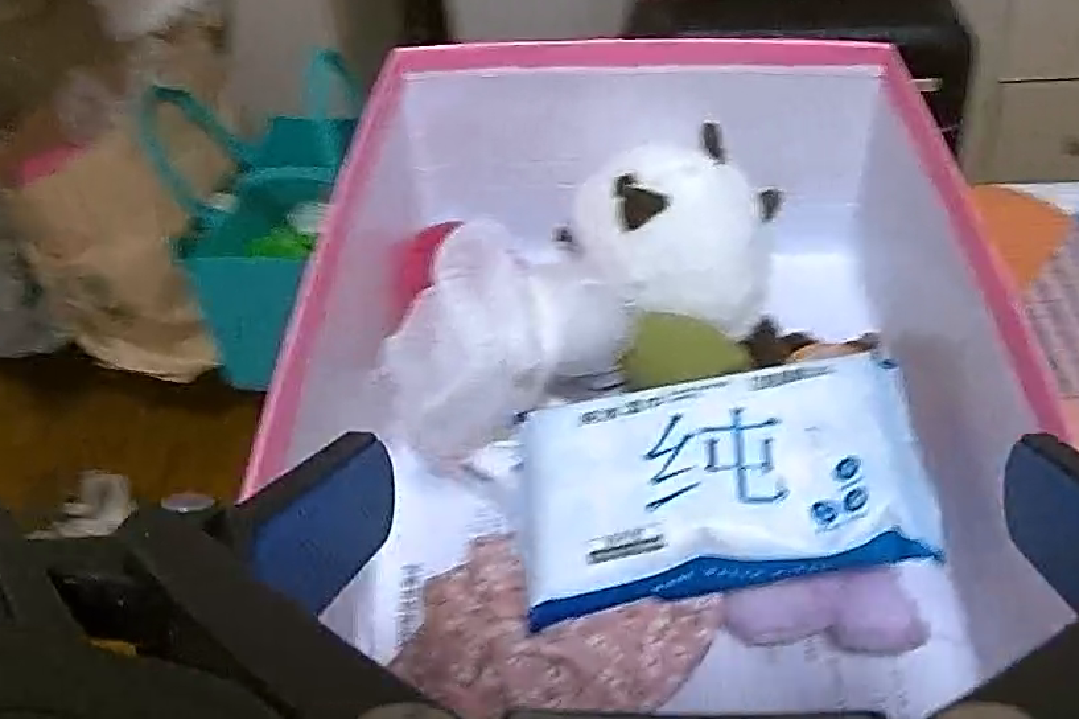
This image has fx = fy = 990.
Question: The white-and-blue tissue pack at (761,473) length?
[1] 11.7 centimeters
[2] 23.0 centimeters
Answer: [1]

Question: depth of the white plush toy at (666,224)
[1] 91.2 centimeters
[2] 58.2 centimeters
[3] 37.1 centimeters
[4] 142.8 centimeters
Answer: [3]

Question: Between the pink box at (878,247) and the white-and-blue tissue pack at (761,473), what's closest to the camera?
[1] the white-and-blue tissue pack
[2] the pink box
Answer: [1]

